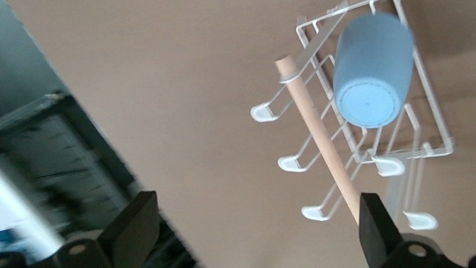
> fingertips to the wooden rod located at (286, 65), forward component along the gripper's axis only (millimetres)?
121
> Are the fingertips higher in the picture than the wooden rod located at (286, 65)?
no
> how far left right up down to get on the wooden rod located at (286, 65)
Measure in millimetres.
15 to the right, 66 up
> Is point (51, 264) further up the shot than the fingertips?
no
